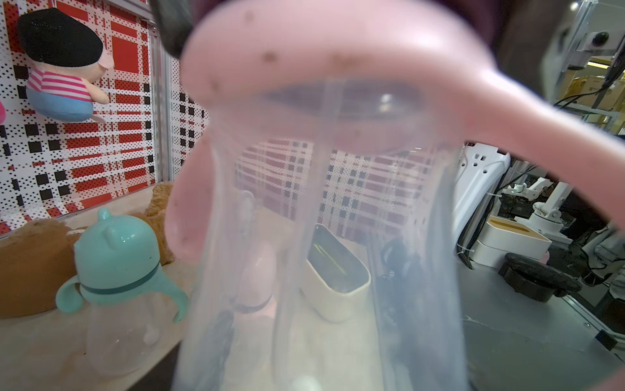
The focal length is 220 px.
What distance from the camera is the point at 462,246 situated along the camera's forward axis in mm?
668

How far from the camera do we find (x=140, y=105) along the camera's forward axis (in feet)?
2.159

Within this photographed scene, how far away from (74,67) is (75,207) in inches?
12.98

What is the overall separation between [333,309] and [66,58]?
618 mm

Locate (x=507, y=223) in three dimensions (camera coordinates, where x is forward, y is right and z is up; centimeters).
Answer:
(69.2, 60.7, -9.0)

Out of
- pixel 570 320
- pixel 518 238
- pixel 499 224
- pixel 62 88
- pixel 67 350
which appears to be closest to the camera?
pixel 67 350

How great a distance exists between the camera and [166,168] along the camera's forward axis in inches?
30.42

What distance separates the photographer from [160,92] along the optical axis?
688 millimetres

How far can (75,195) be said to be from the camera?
550 mm

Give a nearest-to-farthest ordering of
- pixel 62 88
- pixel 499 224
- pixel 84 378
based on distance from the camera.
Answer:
1. pixel 84 378
2. pixel 62 88
3. pixel 499 224

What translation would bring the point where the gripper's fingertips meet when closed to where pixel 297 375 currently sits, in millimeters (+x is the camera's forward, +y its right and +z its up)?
(-36, -5, 4)

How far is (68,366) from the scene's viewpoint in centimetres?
26.1

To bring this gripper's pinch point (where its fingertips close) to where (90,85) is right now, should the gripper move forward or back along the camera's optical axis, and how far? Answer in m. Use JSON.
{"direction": "forward", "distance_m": 0.339}

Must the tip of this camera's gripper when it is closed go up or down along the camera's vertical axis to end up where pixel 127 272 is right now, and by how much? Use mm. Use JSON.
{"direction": "down", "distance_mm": 26}

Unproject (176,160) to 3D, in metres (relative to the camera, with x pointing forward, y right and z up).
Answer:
(0.770, -0.487, 0.107)

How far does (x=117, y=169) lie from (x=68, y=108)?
10.02 inches

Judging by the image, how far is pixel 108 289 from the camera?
222 mm

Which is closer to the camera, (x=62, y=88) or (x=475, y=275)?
(x=62, y=88)

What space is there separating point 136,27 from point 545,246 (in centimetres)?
125.4

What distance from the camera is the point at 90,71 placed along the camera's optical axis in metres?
0.427

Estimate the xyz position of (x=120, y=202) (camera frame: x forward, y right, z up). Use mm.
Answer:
(620, -552, -24)

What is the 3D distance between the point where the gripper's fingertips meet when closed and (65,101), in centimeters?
60.6

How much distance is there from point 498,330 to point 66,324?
73.2cm

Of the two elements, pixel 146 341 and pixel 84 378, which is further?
pixel 146 341

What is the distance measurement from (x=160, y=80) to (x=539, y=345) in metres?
1.125

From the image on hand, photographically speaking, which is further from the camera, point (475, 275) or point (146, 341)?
point (475, 275)

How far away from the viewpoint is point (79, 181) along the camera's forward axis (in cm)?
55.3
